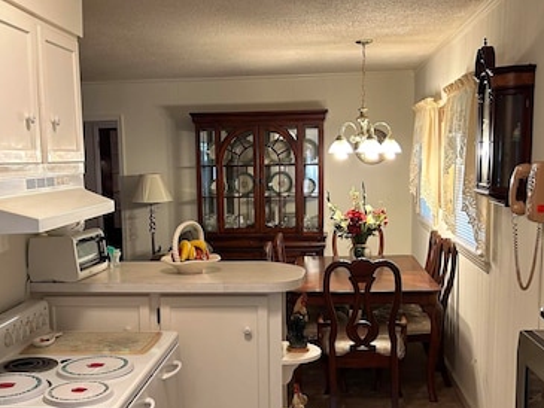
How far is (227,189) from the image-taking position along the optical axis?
258 inches

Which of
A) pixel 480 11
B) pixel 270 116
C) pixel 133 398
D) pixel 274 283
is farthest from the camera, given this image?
pixel 270 116

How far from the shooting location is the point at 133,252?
6914 millimetres

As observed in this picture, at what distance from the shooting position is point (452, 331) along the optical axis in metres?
4.81

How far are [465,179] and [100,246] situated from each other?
2068mm

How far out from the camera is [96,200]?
2.53 m

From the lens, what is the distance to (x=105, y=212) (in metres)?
2.53

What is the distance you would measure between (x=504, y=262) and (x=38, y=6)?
243cm

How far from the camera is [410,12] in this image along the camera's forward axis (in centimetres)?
397

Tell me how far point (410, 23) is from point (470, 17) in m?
0.34

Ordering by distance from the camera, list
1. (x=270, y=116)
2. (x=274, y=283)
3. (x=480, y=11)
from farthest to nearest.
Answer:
(x=270, y=116) → (x=480, y=11) → (x=274, y=283)

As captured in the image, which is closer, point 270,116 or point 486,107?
point 486,107

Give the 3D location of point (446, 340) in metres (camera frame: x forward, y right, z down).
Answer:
(4.99, 1.27, 1.00)

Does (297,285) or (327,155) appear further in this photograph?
(327,155)

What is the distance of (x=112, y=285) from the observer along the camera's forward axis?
2721mm

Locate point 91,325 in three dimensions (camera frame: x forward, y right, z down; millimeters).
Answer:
(2777, -742, 500)

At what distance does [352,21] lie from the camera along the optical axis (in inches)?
162

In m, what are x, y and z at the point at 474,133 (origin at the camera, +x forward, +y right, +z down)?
(3.65, 1.06, -0.36)

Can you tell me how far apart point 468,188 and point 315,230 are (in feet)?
9.23

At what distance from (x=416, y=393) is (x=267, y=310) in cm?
223

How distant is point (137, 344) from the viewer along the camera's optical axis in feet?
8.26

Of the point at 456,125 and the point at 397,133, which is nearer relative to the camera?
the point at 456,125

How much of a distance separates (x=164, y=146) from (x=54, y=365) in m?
4.67
